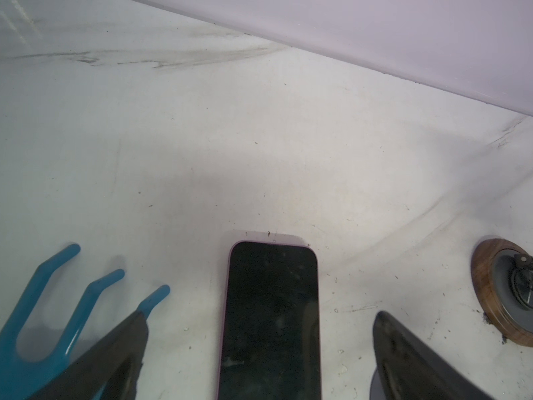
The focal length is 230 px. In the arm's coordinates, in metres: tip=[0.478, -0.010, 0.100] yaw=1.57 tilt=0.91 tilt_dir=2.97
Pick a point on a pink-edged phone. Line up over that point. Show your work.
Pink-edged phone: pixel (269, 322)
Where the gripper would land: (241, 316)
Offset right in the picture ≈ 0.020 m
Offset up in the picture ≈ -0.003 m
Picture right, in the arm's axes = (cos(yaw), sin(yaw)) = (cos(1.57), sin(1.57)) = (0.001, 1.000)
Picture up, in the arm's axes = (-sin(yaw), cos(yaw)) = (-1.000, 0.001)
Move = offset right × picture right + offset up × picture up = 0.020 × (0.001, 1.000) + (-0.003) × (-1.000, 0.001) = (0.003, 0.020) m
Target = tip + move = (0.478, -0.010) + (0.003, 0.020) = (0.481, 0.010) m
Distance to move = √(0.003² + 0.020²) = 0.02022 m
Lined up before the move (within 0.02 m)? 0.02022 ≥ 0.02, so no
